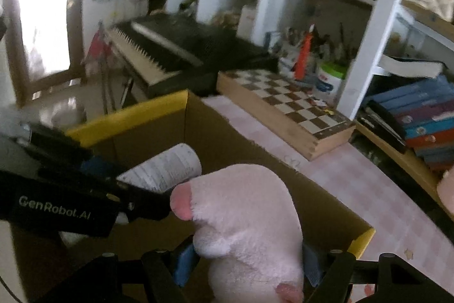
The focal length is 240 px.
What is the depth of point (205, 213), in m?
0.119
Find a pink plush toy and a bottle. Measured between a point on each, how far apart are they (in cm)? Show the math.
Pink plush toy: at (250, 226), depth ~ 11.7 cm
Bottle: at (166, 170), depth ~ 16.2 cm
Difference across the image ~ 6.5 cm
Depth difference = 16.2 - 11.7 = 4.5 cm
Total distance = sqrt(difference across the image**2 + depth difference**2) = sqrt(6.5**2 + 4.5**2) = 7.9 cm
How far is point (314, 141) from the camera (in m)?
0.372
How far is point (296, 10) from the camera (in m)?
0.665
